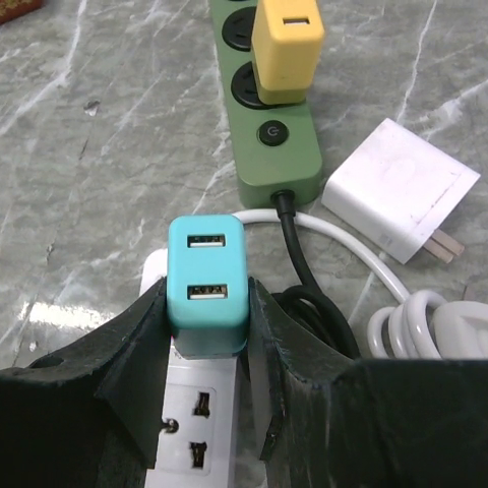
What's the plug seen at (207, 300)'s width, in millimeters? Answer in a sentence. For the plug seen at (207, 300), the width is 26 millimeters.
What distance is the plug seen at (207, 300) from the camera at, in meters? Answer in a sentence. The camera sees the plug seen at (207, 300) at a depth of 0.128 meters.
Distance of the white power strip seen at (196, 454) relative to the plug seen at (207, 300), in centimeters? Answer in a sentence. The white power strip seen at (196, 454) lies at a distance from the plug seen at (207, 300) of about 7.9 centimeters.
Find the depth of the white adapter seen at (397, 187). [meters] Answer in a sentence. In camera coordinates, the white adapter seen at (397, 187) has a depth of 0.198 meters.
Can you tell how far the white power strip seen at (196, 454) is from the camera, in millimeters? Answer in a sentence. The white power strip seen at (196, 454) sits 164 millimeters from the camera.
